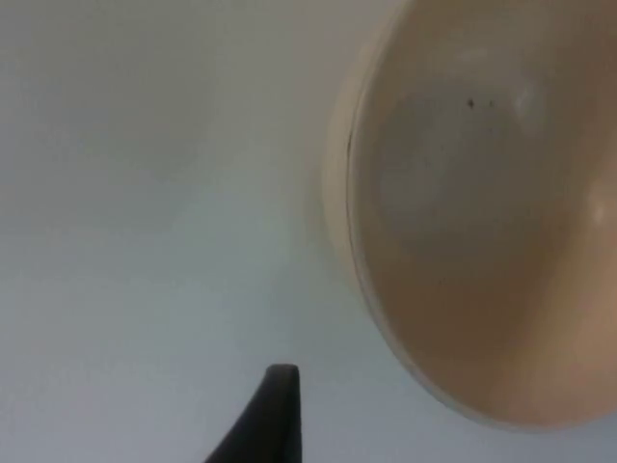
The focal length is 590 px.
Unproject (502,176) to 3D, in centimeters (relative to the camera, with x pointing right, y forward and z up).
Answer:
(7.5, 23.4, 2.6)

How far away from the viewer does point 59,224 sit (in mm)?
175

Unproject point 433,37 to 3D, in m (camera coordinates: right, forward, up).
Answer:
(0.042, 0.205, 0.071)

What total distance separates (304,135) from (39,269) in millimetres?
93

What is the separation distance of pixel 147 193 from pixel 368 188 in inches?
3.02

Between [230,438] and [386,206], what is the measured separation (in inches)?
5.53

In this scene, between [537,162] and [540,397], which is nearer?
[540,397]

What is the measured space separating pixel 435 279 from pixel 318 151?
0.218 ft

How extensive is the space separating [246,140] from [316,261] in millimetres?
49

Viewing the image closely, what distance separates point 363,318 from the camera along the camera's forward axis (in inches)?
8.65

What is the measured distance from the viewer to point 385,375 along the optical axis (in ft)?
0.742

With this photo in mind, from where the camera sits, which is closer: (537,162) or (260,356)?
(260,356)

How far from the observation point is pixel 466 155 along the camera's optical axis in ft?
0.746

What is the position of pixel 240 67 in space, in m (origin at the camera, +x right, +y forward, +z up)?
(-0.023, 0.191, 0.056)

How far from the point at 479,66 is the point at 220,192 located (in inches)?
4.26

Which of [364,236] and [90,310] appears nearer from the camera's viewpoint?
[90,310]

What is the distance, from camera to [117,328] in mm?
185

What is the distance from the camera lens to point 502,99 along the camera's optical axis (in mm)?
229

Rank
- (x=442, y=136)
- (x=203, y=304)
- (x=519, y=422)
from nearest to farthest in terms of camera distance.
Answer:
(x=519, y=422) < (x=203, y=304) < (x=442, y=136)

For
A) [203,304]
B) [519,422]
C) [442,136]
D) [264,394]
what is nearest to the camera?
[264,394]

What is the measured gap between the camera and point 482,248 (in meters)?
0.232

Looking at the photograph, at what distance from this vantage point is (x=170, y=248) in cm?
18.8

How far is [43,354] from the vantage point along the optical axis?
0.177 m
